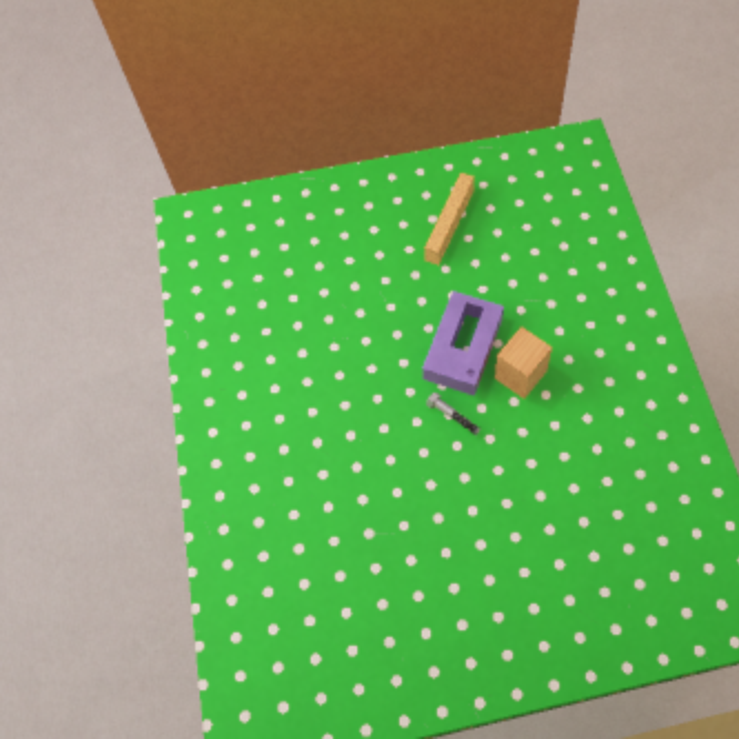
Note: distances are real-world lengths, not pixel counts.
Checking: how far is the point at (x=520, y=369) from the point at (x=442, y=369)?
10.2 cm
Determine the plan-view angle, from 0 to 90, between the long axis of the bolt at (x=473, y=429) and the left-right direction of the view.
40 deg
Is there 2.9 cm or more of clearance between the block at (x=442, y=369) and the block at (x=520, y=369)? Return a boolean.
False
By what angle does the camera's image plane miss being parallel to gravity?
65 deg
